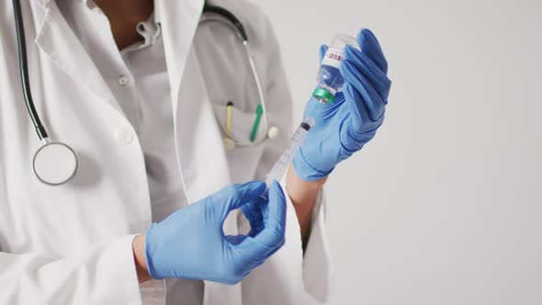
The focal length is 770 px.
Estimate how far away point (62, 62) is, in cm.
84.1
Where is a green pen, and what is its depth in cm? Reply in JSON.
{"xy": [256, 122], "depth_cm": 98.2}
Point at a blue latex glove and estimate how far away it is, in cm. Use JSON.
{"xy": [345, 110], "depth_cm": 85.2}
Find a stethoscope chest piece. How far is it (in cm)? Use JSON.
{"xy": [55, 163], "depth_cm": 81.4}
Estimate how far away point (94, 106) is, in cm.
86.1
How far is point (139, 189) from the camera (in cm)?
86.5
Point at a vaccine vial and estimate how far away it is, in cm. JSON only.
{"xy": [332, 69], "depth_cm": 81.8}
